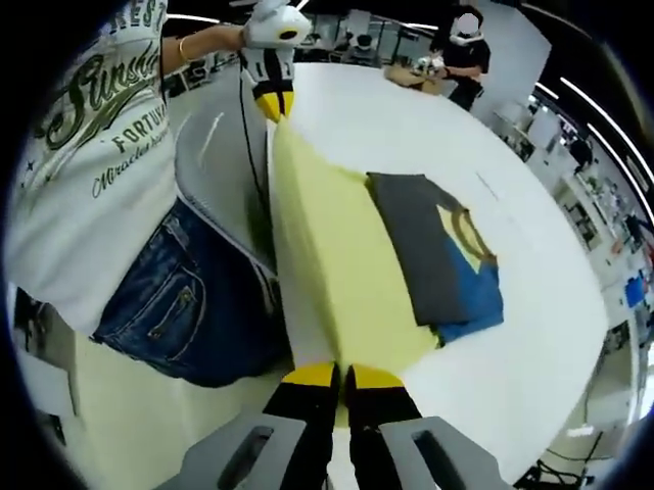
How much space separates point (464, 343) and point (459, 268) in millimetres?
117

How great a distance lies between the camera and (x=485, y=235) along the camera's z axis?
374 millimetres

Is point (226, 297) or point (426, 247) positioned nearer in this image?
point (226, 297)

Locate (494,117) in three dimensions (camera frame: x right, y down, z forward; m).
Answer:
(1.927, -1.804, 1.698)

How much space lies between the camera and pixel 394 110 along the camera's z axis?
649mm

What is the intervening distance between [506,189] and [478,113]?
234.1 cm

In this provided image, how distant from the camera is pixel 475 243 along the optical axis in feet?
1.144

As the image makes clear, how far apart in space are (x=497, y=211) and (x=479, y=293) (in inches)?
11.20

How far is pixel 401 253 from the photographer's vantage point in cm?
30.8

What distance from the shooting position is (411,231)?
0.333 meters

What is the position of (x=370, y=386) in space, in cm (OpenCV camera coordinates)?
(1.4, 5.4, 8.4)

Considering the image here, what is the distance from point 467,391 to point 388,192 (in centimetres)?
35.1

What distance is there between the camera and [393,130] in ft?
1.777

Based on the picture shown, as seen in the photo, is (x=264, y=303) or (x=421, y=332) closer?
(x=421, y=332)

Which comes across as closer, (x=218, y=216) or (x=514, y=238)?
(x=218, y=216)

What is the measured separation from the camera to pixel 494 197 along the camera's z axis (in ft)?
1.503

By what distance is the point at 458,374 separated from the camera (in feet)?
0.777

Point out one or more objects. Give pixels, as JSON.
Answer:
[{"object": "yellow template sheet", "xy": [332, 265]}, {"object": "grey mesh chair", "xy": [220, 153]}, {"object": "white round table", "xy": [531, 337]}]
